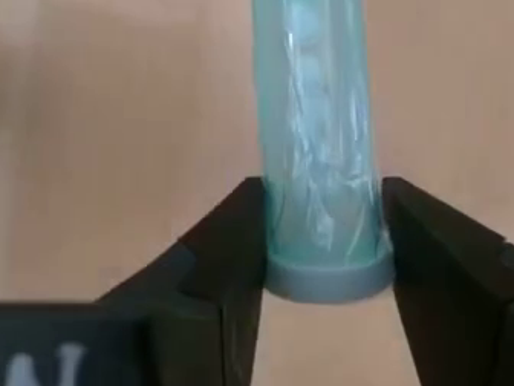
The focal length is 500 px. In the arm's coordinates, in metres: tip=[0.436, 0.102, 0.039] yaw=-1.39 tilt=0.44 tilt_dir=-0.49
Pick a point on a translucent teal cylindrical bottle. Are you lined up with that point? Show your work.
Translucent teal cylindrical bottle: at (325, 225)
Going straight down, the gripper lands at: (317, 208)
Gap right in the image ≈ -0.005 m
Gap up in the image ≈ 0.000 m
Image right, in the arm's axes = (cos(yaw), sin(yaw)) = (cos(-1.39), sin(-1.39)) = (0.180, -0.984)
Image up, in the arm's axes = (-sin(yaw), cos(yaw)) = (0.984, 0.180)
Move = gap right * image right + gap up * image up = -0.005 * (0.180, -0.984) + 0.000 * (0.984, 0.180) = (-0.001, 0.005) m
Goal = tip + move = (0.436, 0.102) + (-0.001, 0.005) = (0.435, 0.107) m
Length of the move = sqrt((-0.001)^2 + 0.005^2) = 0.005 m
Lined up (within 0.02 m)? 0.005 < 0.02, so yes
